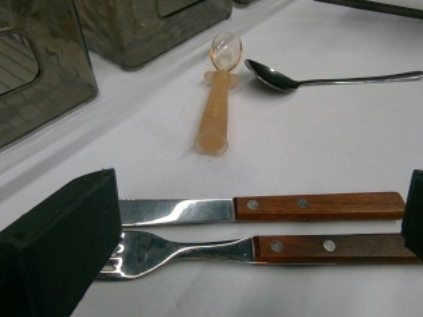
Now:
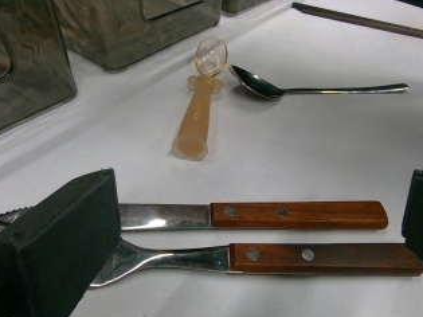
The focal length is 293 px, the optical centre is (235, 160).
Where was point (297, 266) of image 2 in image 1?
[319, 257]
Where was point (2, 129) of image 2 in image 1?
[31, 131]
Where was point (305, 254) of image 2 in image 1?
[327, 245]
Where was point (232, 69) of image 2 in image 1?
[248, 62]
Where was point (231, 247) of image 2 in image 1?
[256, 240]
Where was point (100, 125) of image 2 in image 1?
[122, 123]
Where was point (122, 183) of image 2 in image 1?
[148, 179]
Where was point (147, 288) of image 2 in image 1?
[178, 279]
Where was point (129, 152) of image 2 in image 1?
[152, 149]
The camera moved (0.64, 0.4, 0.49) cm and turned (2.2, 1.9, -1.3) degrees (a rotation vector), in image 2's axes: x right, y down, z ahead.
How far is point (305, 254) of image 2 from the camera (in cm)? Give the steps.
Match in image 1: (327, 245)
Lens distortion: small
Without the rotation = (327, 245) rotated by (-2.2, -1.9, 1.3) degrees = (315, 258)
Parallax in x = 315 - 305 = 10 px
Pixels from centre = 315 - 235 = 80 px
Depth = (focal length * move right - pixels from centre * move ahead) / parallax = (293 * 0.64 - 80 * 0.49) / 10 = (187.52 - 39.2) / 10 = 148.32 / 10 = 14.8 cm
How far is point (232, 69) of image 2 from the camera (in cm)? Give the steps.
Match in image 1: (248, 62)
Lens distortion: small
Without the rotation = (248, 62) rotated by (-2.2, -1.9, 1.3) degrees = (240, 75)
Parallax in x = 240 - 232 = 8 px, too small to triangulate
Depth ~ 23.0 cm
